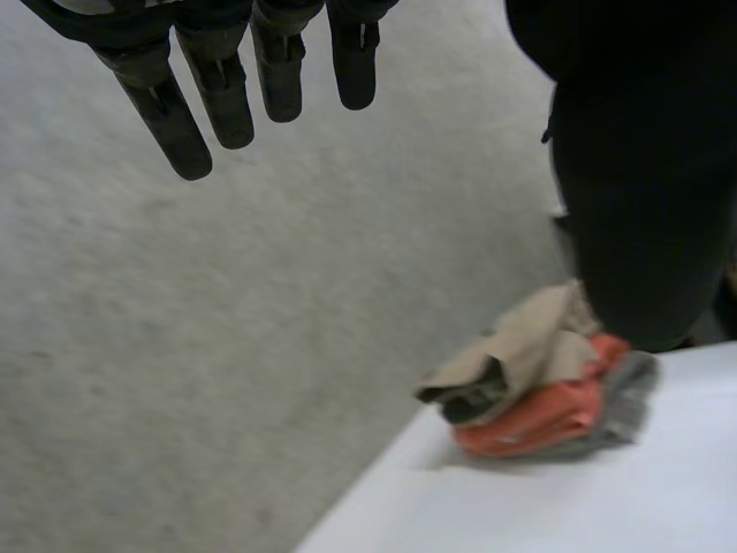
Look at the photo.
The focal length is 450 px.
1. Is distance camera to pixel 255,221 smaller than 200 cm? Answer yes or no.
Yes
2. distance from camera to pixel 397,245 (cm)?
About 105.1 cm
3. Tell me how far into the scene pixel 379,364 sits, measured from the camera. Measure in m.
About 0.905 m
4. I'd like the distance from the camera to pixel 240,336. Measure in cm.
About 72.7 cm
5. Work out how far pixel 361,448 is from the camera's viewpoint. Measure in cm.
About 81.5 cm
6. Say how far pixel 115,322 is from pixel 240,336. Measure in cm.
About 18.2 cm
